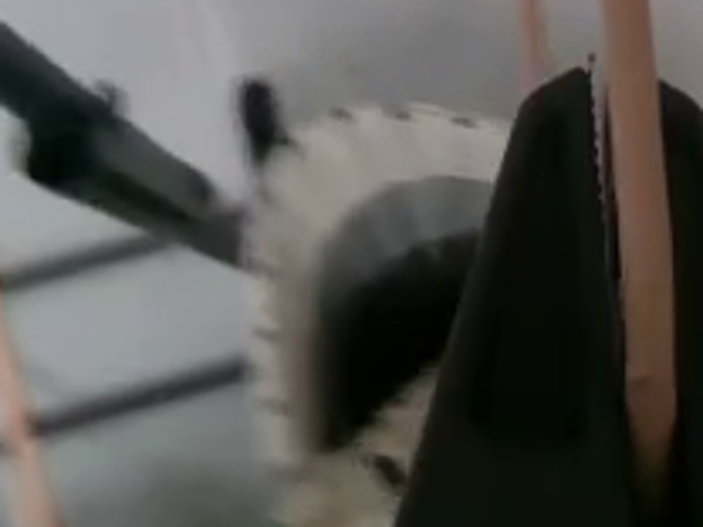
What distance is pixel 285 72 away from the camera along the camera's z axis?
1120 mm

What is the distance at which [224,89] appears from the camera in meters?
1.122

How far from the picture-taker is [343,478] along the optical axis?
2.036 feet

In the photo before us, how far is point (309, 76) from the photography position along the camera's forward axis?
111.9cm

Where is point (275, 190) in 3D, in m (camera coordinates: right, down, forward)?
(-0.044, -0.045, 0.680)

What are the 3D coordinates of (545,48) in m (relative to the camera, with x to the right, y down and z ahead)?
(0.202, -0.222, 1.109)

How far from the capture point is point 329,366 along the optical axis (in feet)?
2.680

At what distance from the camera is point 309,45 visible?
1.120 m

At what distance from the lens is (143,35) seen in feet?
3.702

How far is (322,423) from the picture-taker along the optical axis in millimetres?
741

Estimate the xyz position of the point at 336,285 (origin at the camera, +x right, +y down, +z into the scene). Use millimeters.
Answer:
(-8, 15, 856)

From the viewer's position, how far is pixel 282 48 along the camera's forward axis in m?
1.121
